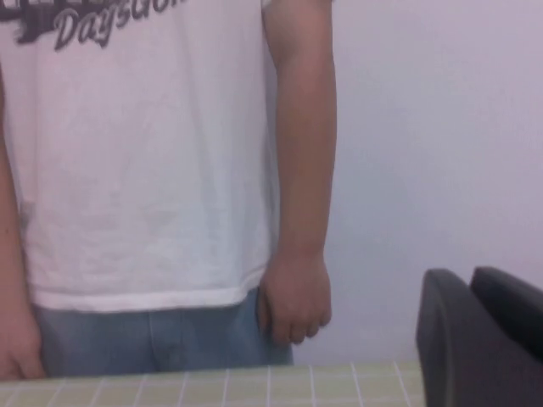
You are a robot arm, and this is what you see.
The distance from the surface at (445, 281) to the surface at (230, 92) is 0.482 meters.
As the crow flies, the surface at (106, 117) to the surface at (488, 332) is 0.535 meters.
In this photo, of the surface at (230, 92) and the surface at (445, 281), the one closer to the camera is the surface at (445, 281).
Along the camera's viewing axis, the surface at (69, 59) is 0.559 meters out.
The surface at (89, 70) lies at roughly 0.558 meters from the camera.
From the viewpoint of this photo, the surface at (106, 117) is 0.561 meters away.
